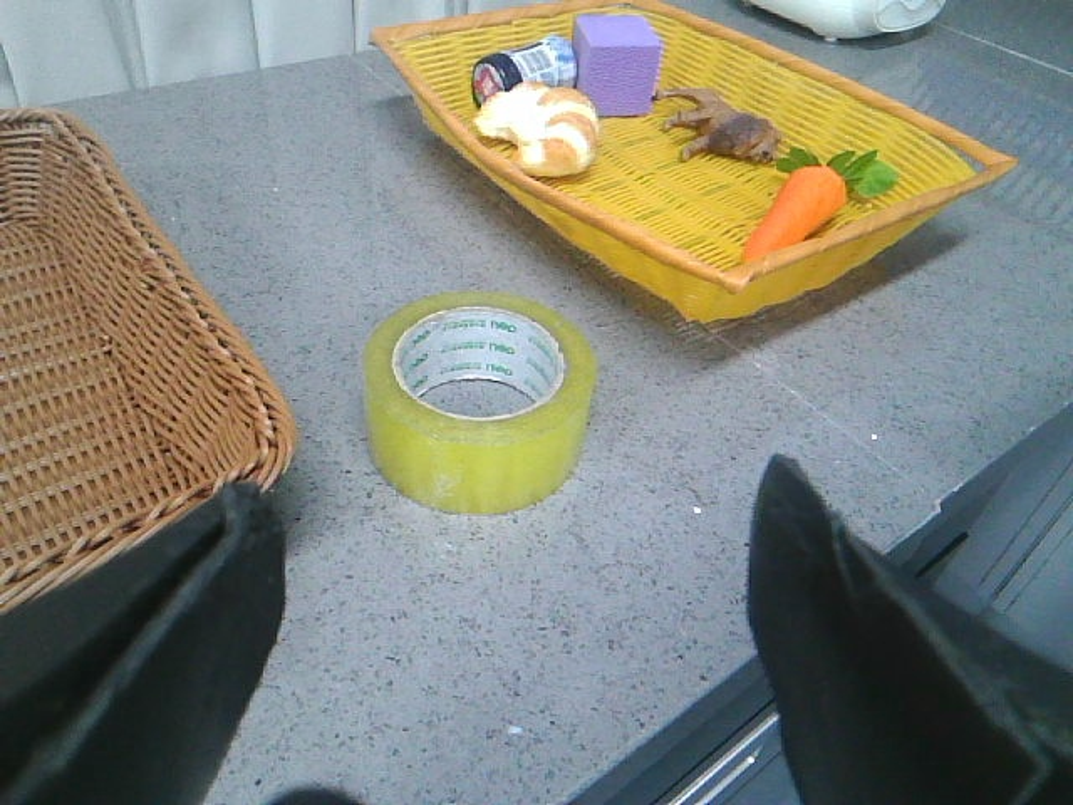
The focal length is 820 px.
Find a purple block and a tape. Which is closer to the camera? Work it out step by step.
Purple block: at (616, 46), depth ≈ 64.8 cm
Tape: at (448, 460), depth ≈ 35.9 cm
Compare the depths: 35.9 < 64.8
Closer: tape
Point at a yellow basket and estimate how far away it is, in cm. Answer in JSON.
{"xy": [668, 222], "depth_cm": 57.3}
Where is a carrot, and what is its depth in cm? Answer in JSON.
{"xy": [813, 193], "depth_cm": 53.5}
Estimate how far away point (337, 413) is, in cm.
42.3
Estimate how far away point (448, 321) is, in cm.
42.0
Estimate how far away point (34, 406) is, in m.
0.386
